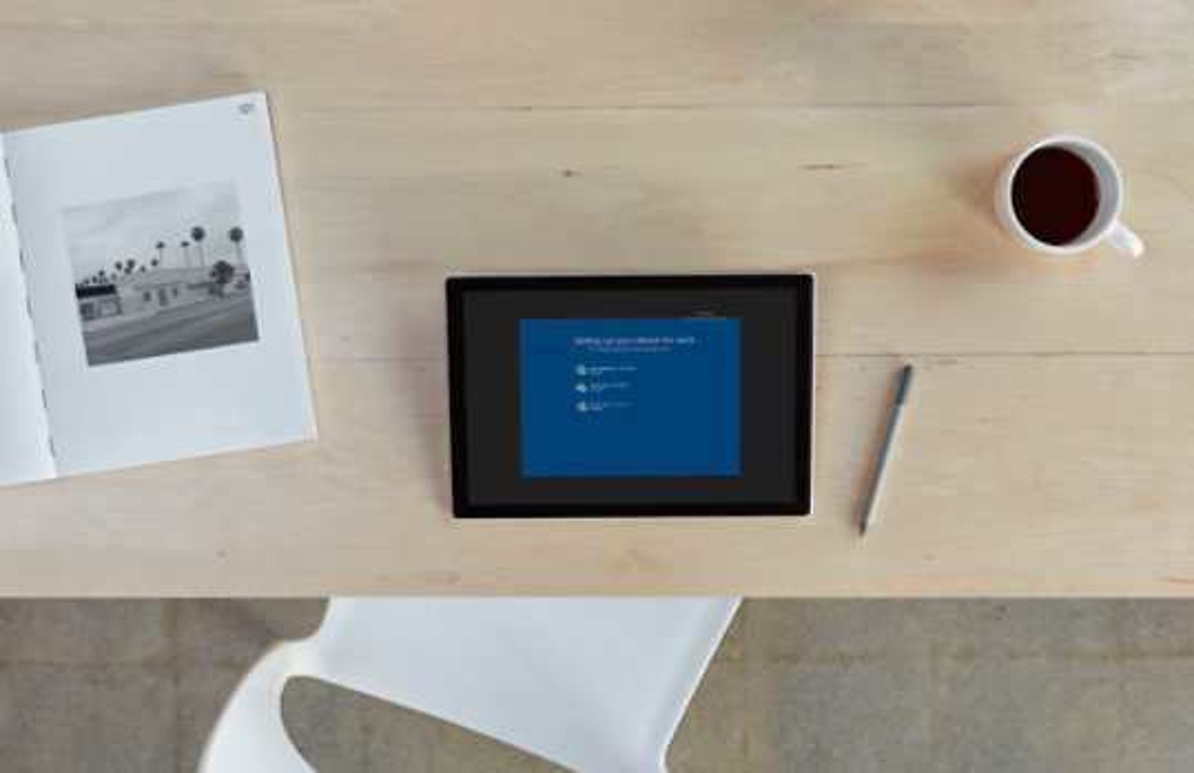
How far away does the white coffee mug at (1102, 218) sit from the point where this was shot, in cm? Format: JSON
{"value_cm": 114.4}

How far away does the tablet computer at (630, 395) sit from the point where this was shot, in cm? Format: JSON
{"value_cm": 118.4}

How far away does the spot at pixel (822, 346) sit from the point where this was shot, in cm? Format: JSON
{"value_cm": 121.5}

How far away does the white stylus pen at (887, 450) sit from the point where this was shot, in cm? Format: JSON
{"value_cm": 121.5}

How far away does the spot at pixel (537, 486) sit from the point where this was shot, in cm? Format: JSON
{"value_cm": 119.8}

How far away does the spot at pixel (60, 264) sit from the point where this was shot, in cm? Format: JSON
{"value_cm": 120.0}

